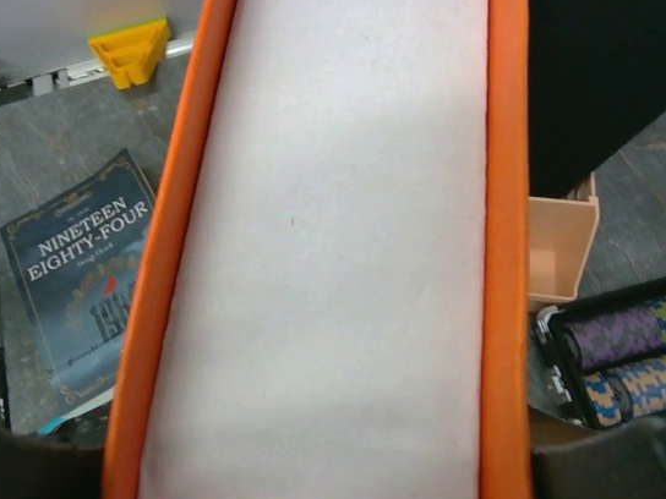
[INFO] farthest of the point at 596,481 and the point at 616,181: point at 616,181
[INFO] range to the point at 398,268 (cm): 8
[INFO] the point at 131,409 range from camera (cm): 7
